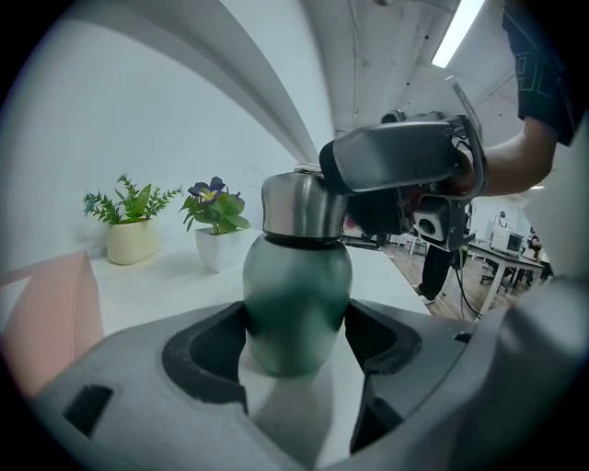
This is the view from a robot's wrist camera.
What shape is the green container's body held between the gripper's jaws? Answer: It is rounded and bulging, like a barrel or small jar.
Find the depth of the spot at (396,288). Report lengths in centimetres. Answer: approx. 20.6 cm
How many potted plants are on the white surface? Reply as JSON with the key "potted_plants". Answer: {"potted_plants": 2}
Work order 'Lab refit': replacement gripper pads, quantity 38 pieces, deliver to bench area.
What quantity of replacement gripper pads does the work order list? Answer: 38 pieces
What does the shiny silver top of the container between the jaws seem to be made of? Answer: Brushed metal
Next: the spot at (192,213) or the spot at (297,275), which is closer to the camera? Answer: the spot at (297,275)
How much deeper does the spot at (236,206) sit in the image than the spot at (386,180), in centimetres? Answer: approx. 15.7 cm
